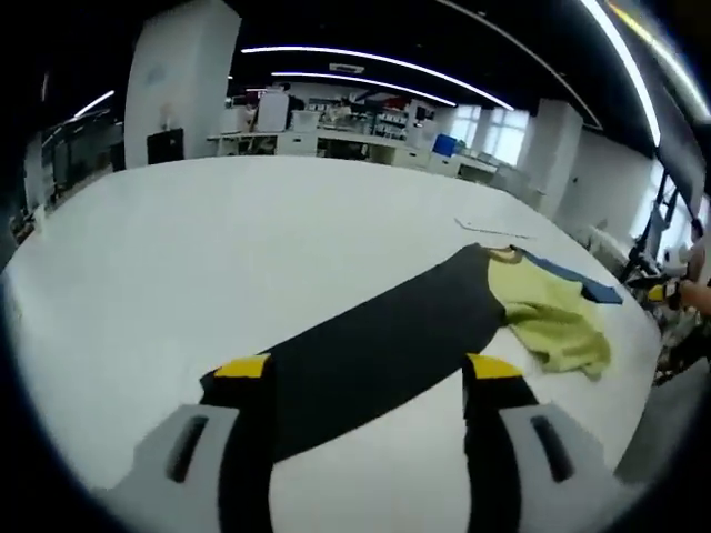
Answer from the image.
the dark grey sleeve at (378, 350) z distance from camera (inches): 8.1
depth at the spot at (457, 161) (inches): 93.3
which nearer the spot at (407, 76) vs the spot at (536, 257): spot at (536, 257)
distance from camera to the spot at (390, 339) (inches): 8.6
camera-to-spot at (219, 432) distance (inches): 1.8
distance the dark grey sleeve at (378, 350) to the spot at (219, 432) (inches): 6.8
